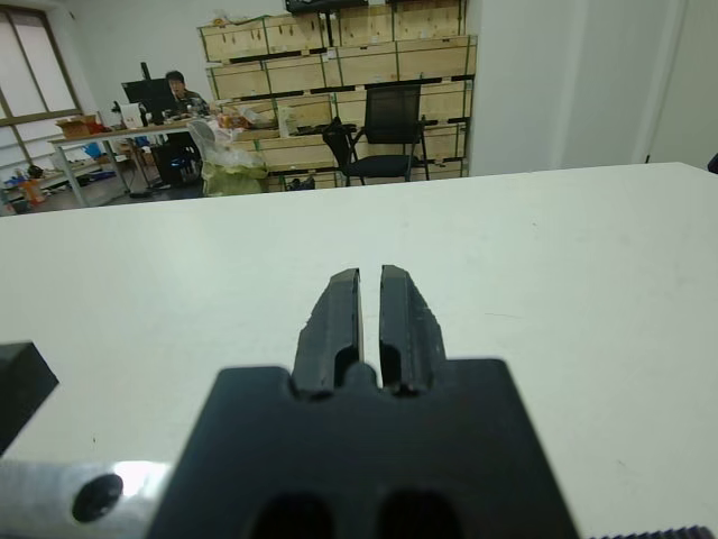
(1) Work out how far the spot at [260, 40] is from the camera's viewpoint. Answer in centimeters.
Solution: 241 centimeters.
(2) What's the range from the camera to the spot at [339, 110], in centimeters?
Solution: 248 centimeters.
(3) hey which is further back, the spot at [176, 140] or the spot at [514, 25]
Solution: The spot at [176, 140].
(4) Which has the larger distance to the camera, the spot at [375, 230] or the spot at [17, 134]?
Solution: The spot at [17, 134].
